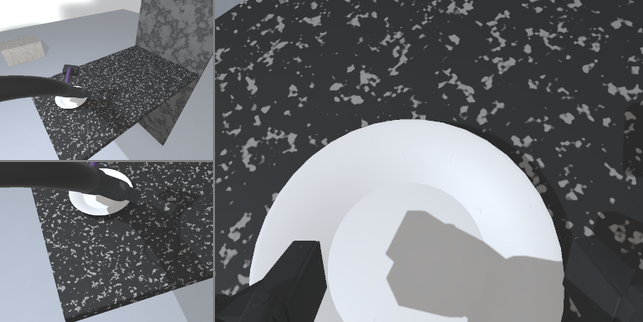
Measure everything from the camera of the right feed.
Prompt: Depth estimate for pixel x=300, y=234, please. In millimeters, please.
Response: roughly 159 millimeters

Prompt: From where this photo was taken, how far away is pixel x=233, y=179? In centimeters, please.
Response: roughly 18.6 centimeters

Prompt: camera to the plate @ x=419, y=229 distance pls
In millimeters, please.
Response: roughly 162 millimeters

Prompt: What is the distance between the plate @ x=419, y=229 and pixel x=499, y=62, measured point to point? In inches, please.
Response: roughly 4.9 inches

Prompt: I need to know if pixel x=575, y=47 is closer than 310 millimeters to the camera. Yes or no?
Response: yes

